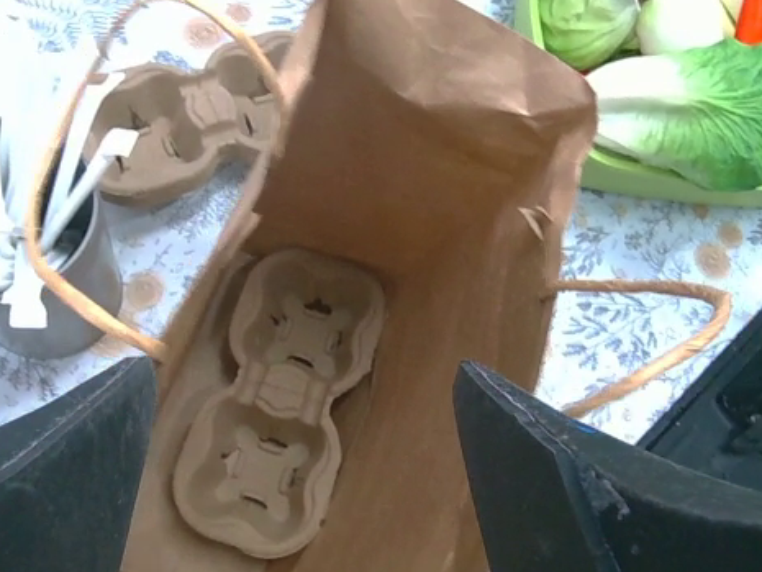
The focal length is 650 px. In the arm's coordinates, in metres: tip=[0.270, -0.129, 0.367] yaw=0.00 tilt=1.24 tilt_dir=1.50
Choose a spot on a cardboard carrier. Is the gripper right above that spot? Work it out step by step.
Cardboard carrier: pixel (307, 549)
Spot straight below the gripper: (212, 481)
Offset right in the image ≈ 0.064 m
Offset up in the image ≈ -0.045 m
Image right, in the arm's axes = (cos(yaw), sin(yaw)) = (cos(0.00), sin(0.00)) = (1.000, 0.000)
Image up, in the arm's axes = (-sin(yaw), cos(yaw)) = (0.000, 1.000)
Move = offset right · image right + offset up · image up = 0.064 · (1.000, 0.000) + (-0.045) · (0.000, 1.000) = (0.064, -0.045) m
Goal = tip + move = (0.270, -0.129) + (0.064, -0.045) = (0.334, -0.174) m
Distance to move = √(0.064² + (-0.045)²) = 0.078 m
Lined up (within 0.02 m)? 0.078 ≥ 0.02, so no
